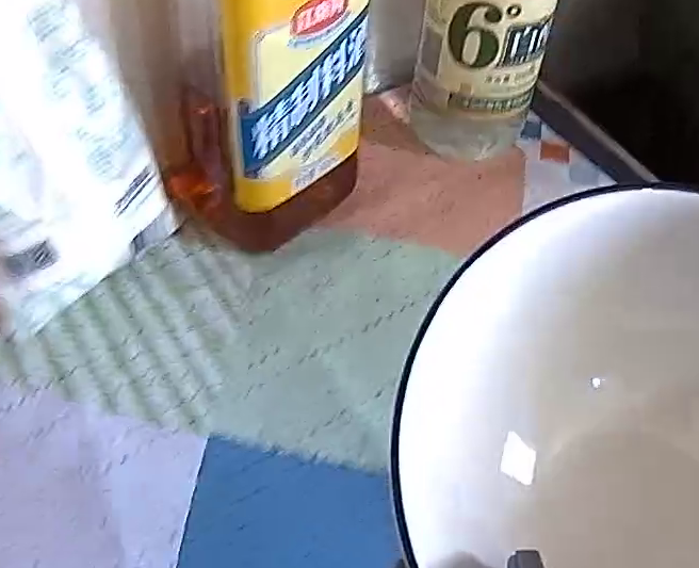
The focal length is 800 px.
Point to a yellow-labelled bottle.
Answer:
(294, 51)

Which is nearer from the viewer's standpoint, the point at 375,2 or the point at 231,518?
the point at 231,518

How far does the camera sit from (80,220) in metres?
0.32

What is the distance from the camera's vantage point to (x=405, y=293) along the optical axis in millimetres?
376

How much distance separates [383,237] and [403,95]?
113 millimetres

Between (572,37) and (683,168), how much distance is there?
0.13 metres

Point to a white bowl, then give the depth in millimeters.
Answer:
(666, 394), 163 millimeters

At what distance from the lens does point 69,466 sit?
1.035 ft

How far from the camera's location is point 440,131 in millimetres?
426

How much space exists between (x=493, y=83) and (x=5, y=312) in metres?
0.26

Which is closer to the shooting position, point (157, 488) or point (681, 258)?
point (681, 258)

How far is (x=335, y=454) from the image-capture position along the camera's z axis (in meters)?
0.32

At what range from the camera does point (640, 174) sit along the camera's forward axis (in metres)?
0.44

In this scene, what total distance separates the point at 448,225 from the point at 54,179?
196 millimetres

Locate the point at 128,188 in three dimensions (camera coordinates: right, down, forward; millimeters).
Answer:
(-98, -44, 342)

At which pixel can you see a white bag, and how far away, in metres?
(26,126), 0.296 metres

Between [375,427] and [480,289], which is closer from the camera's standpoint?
[480,289]

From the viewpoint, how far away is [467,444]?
0.489 feet

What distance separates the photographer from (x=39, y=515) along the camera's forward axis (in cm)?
30.1

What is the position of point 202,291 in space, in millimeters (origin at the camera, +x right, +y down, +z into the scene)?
(-69, 2, 373)
